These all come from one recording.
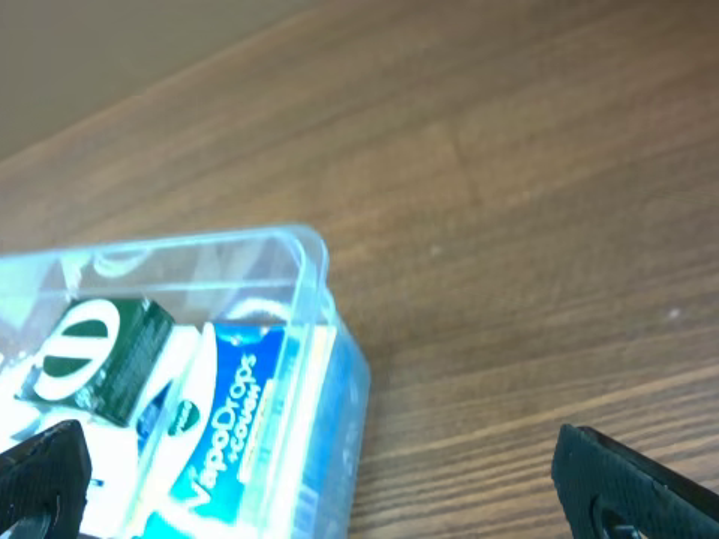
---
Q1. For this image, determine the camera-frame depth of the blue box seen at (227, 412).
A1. Approx. 0.230 metres

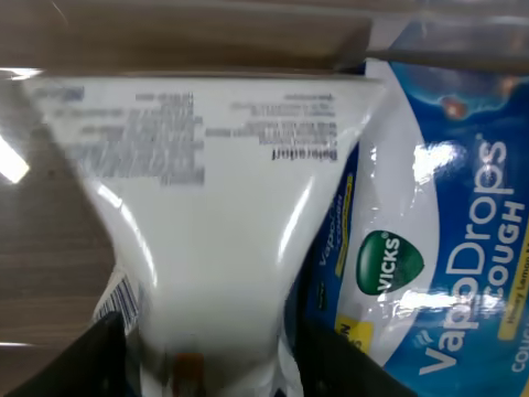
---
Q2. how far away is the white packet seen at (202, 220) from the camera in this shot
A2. Approx. 0.078 metres

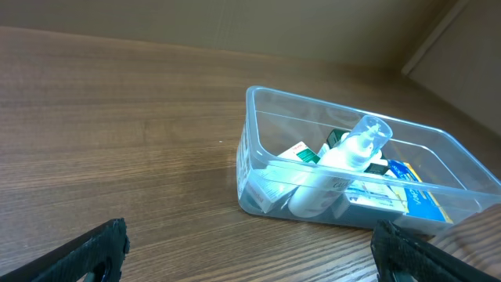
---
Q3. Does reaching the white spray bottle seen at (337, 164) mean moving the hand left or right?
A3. Right

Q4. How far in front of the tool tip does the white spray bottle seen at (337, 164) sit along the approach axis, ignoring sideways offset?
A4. Approx. 0.153 metres

